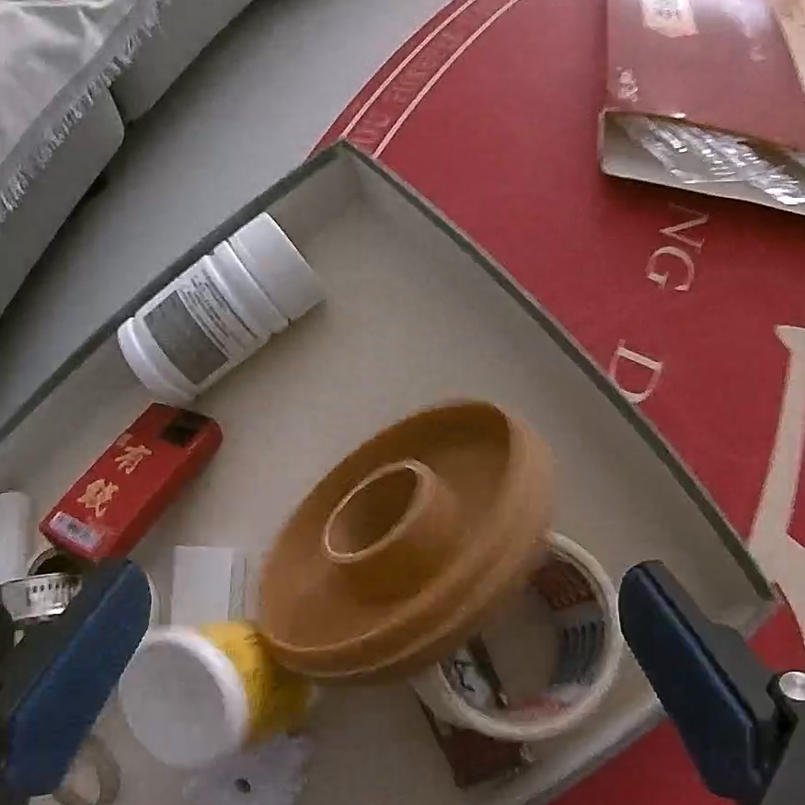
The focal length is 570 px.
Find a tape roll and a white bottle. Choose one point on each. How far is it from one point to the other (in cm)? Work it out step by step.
Tape roll: pixel (561, 655), depth ≈ 13.8 cm
White bottle: pixel (221, 315), depth ≈ 17.6 cm
Difference in the image plane ≈ 13.9 cm
Depth difference = 17.6 - 13.8 = 3.8 cm
Straight-line distance = sqrt(difference in the image plane^2 + depth difference^2) = sqrt(13.9^2 + 3.8^2) = 14.4 cm
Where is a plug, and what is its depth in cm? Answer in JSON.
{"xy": [248, 784], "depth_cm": 13.8}
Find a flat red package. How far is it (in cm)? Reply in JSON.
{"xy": [699, 48], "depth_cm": 18.8}
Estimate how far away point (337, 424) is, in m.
0.189
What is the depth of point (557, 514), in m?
0.162
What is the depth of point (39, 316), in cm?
86.9
